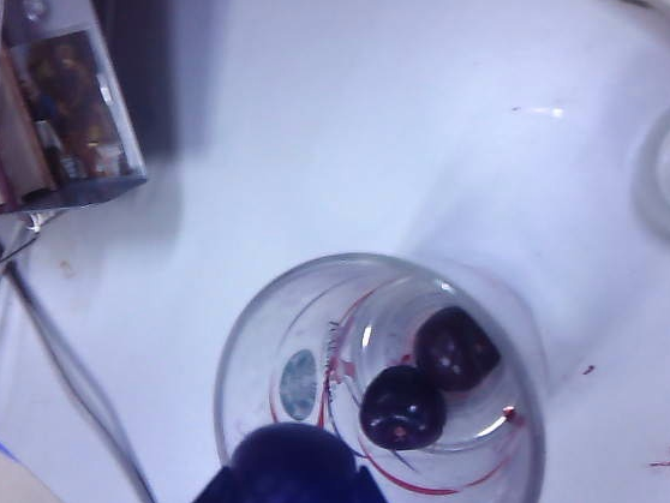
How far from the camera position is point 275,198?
23.8cm

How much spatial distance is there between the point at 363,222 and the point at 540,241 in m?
0.07

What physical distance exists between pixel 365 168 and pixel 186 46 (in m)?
0.10

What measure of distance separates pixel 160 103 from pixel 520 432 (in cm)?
20.8

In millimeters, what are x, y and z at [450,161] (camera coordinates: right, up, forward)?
(44, 34, 207)

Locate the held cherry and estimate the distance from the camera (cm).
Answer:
(291, 466), 8.7 cm

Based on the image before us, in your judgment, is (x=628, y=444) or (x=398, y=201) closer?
(x=628, y=444)

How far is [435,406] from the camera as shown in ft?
0.59

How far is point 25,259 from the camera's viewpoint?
298 mm

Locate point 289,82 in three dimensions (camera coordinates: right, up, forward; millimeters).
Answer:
(-19, 72, 233)

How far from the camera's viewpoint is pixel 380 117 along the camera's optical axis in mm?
218

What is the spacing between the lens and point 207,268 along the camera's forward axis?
25.3 centimetres

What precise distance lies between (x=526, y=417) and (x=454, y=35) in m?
0.14

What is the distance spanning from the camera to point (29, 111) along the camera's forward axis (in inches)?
8.89

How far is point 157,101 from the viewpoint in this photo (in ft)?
0.85

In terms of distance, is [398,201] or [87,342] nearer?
[398,201]

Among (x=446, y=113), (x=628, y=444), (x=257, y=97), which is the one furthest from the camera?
(x=257, y=97)

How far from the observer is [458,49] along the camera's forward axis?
206mm
